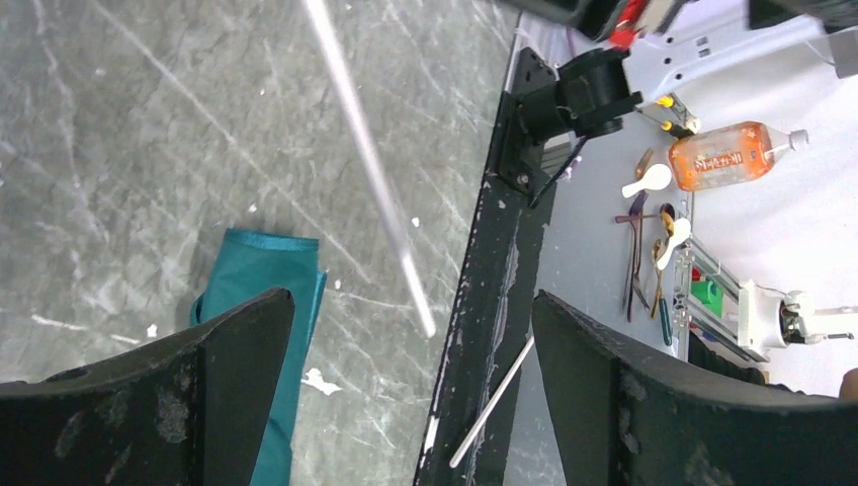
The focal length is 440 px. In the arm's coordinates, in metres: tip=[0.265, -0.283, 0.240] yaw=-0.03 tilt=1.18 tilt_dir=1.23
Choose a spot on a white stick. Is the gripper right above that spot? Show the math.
White stick: at (522, 354)
Going straight down, the gripper lands at: (237, 312)
Error right in the image ≈ 0.319 m
Error up in the image ≈ -0.038 m
Image right, in the arm's axes = (cos(yaw), sin(yaw)) = (cos(-0.03), sin(-0.03)) = (1.000, -0.030)
Image up, in the arm's axes = (-sin(yaw), cos(yaw)) = (0.030, 1.000)
Move = error right * image right + error up * image up = 0.319 * (1.000, -0.030) + (-0.038) * (0.030, 1.000) = (0.318, -0.048) m
Goal = tip + move = (0.265, -0.283) + (0.318, -0.048) = (0.583, -0.331) m
Distance to move = sqrt(0.318^2 + (-0.048)^2) = 0.322 m
Lined up (within 0.02 m)? 0.322 >= 0.02, so no
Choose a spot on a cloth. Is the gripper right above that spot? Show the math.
Cloth: at (263, 262)
Going straight down, the gripper lands at: (237, 312)
Error right in the image ≈ 0.005 m
Error up in the image ≈ 0.034 m
Image right, in the arm's axes = (cos(yaw), sin(yaw)) = (cos(-0.03), sin(-0.03)) = (1.000, -0.030)
Image up, in the arm's axes = (-sin(yaw), cos(yaw)) = (0.030, 1.000)
Move = error right * image right + error up * image up = 0.005 * (1.000, -0.030) + 0.034 * (0.030, 1.000) = (0.006, 0.034) m
Goal = tip + move = (0.265, -0.283) + (0.006, 0.034) = (0.271, -0.249) m
Distance to move = sqrt(0.006^2 + 0.034^2) = 0.035 m
Lined up (within 0.02 m)? 0.035 >= 0.02, so no
